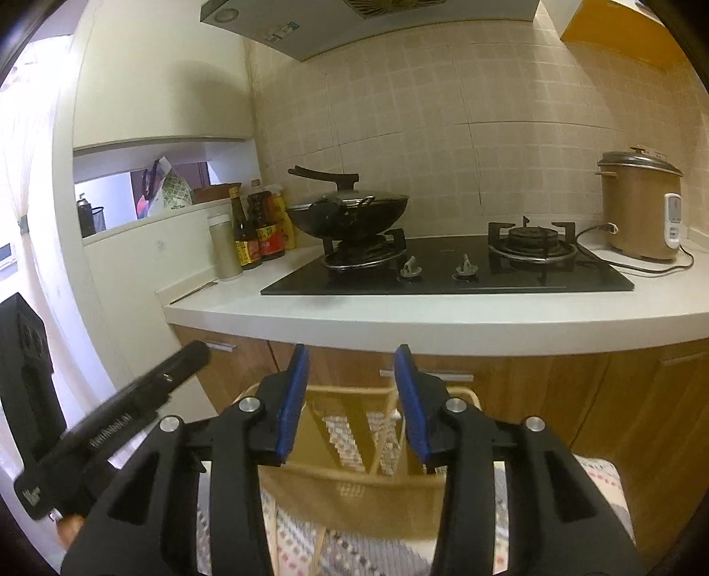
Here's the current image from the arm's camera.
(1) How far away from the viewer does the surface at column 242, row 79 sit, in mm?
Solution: 836 mm
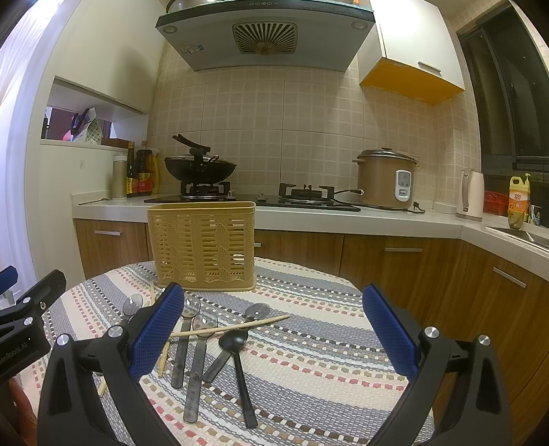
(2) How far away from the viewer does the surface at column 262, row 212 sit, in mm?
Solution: 573 mm
